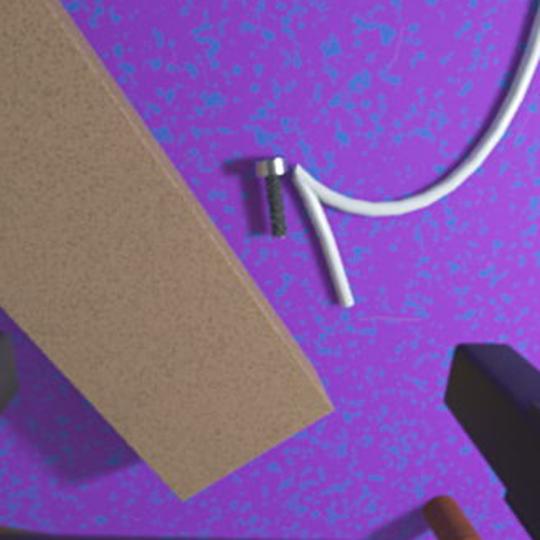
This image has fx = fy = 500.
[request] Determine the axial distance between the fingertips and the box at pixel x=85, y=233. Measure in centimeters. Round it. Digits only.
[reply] 9
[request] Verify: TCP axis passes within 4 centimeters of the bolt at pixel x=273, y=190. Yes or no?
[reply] yes
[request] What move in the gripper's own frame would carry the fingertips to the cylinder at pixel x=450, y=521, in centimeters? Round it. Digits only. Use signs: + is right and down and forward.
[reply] [12, 16, 12]
